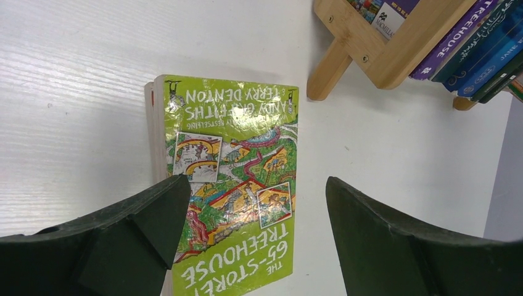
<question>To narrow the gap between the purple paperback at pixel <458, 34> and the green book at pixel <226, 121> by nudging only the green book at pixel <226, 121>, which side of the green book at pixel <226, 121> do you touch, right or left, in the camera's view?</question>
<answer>Left.</answer>
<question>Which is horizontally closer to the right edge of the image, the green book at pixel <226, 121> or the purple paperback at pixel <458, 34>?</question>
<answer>The purple paperback.</answer>
